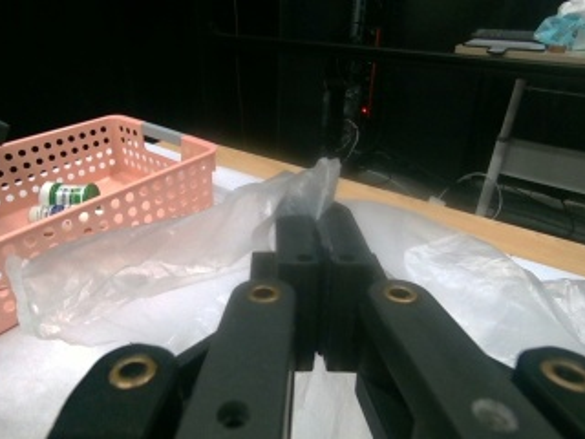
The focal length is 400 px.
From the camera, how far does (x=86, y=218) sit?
33.0cm

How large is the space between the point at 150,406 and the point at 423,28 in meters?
2.028

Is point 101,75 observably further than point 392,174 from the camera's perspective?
No

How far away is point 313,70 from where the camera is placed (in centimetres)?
161.8

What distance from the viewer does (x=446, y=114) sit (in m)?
1.721

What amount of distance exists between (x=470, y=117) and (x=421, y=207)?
133.3cm

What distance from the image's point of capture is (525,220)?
5.529ft

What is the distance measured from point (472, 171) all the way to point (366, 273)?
1.750 metres

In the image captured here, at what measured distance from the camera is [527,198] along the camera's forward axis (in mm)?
1814

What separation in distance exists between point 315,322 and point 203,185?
36.2cm

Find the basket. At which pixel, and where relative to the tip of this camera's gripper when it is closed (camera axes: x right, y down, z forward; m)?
[165,172], offset (-0.126, -0.051, 0.264)

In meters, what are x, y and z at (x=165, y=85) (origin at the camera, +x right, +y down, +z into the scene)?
(-0.456, -0.482, 1.407)

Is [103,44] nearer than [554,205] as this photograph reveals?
Yes

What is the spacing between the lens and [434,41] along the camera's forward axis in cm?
177.1

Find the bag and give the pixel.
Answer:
(306, 192)

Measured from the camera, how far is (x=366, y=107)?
2017 millimetres

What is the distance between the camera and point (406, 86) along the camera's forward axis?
1.841 meters

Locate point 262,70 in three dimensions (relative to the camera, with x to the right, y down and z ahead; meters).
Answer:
(-0.113, -0.553, 1.470)

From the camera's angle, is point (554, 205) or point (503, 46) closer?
point (503, 46)
